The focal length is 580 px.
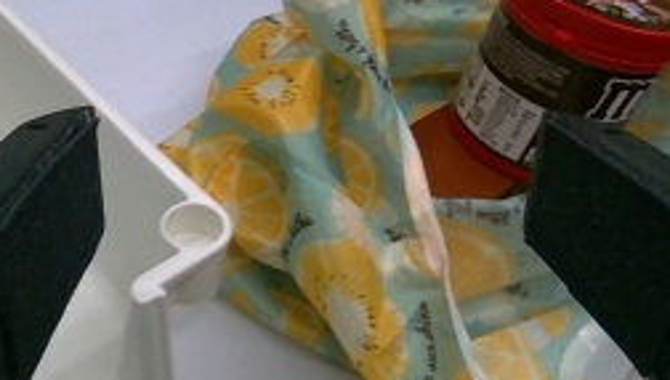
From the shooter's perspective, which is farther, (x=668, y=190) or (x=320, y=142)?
(x=320, y=142)

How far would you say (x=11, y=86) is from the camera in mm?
221

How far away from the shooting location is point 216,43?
366 millimetres

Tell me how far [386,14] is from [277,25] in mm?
69

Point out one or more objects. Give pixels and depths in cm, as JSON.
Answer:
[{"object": "lemon-print cloth bag", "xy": [341, 158], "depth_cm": 20.8}, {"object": "red lid", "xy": [572, 30], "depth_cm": 20.1}]

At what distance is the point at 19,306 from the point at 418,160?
152 millimetres

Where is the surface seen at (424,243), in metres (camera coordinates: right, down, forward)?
(0.029, 0.017, 0.196)

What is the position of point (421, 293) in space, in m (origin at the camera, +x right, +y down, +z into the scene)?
(0.027, 0.033, 0.191)

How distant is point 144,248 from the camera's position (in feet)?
0.618

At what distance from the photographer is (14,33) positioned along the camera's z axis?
20.3 cm

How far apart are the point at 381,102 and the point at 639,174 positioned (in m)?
0.128

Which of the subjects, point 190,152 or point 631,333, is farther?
point 190,152

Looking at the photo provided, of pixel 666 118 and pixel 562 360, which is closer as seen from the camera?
pixel 562 360

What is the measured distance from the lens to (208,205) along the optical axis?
160 mm

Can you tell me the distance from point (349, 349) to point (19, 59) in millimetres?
161

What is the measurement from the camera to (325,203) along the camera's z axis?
187 millimetres

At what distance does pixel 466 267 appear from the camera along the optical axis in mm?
201

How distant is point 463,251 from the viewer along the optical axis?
199mm
